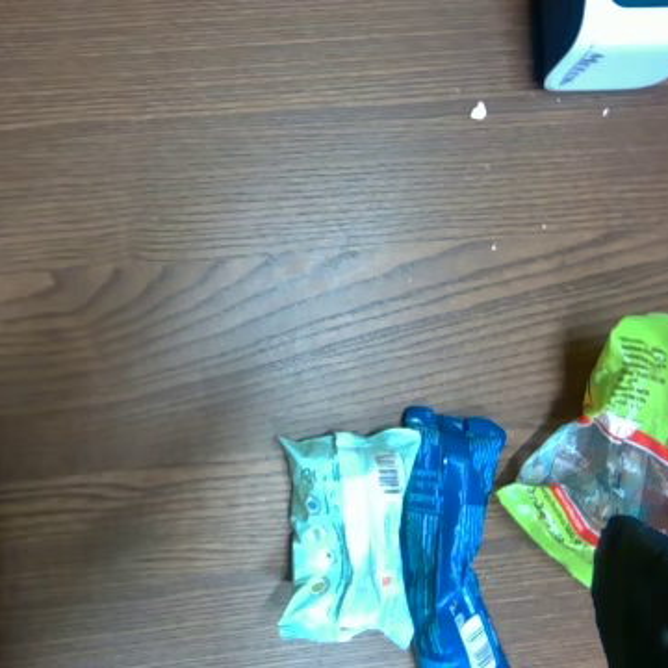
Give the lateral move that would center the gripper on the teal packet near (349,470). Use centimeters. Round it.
5 cm right
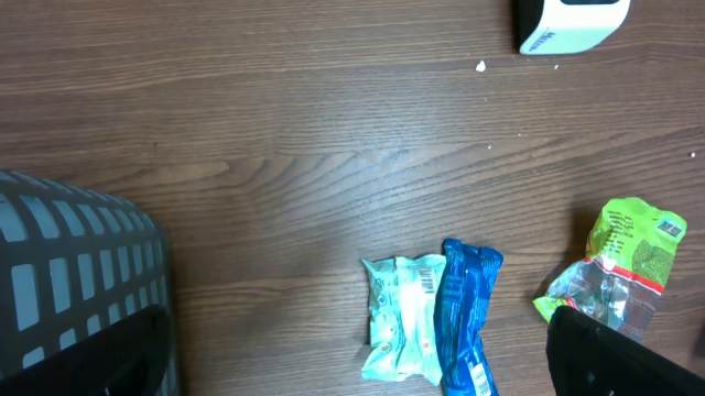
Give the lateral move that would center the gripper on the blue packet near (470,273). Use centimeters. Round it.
12 cm right
